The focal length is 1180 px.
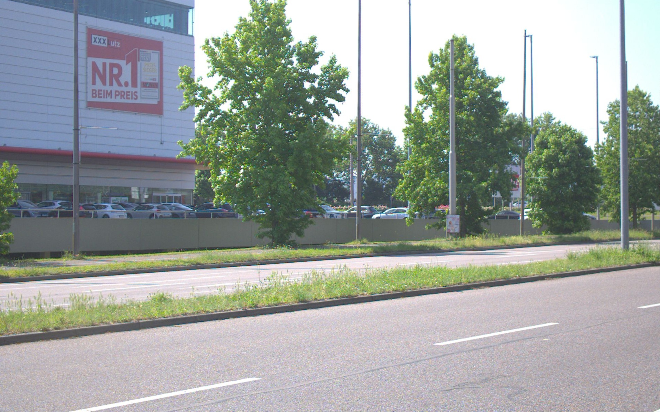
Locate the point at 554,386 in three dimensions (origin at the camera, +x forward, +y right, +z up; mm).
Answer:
(10054, 1934, -1570)

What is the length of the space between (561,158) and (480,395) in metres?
62.2

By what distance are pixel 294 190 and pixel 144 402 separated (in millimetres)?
36172

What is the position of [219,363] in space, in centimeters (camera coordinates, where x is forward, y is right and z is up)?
(1145, -106, -156)

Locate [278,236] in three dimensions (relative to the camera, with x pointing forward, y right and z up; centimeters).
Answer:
(4778, -198, -138)

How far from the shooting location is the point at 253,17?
154ft

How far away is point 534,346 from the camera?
42.5 ft

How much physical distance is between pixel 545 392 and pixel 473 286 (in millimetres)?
10589

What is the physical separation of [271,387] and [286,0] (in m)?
38.8

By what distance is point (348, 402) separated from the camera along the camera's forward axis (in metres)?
9.31

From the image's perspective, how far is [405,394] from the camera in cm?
968

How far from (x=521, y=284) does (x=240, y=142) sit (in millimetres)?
27449

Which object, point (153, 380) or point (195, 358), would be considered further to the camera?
point (195, 358)

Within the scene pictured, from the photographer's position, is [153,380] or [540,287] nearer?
[153,380]

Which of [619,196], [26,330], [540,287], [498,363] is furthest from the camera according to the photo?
[619,196]

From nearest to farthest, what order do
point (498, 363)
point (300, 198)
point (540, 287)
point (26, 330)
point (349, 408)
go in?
point (349, 408) → point (498, 363) → point (26, 330) → point (540, 287) → point (300, 198)

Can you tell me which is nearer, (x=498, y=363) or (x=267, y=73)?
(x=498, y=363)

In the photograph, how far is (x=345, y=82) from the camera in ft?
157

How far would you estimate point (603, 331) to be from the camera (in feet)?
47.6

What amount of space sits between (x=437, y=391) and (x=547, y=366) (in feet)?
6.12

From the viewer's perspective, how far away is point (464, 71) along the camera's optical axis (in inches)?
2257

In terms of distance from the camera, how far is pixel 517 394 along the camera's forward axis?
9.75 m

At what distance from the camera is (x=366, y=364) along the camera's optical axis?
452 inches
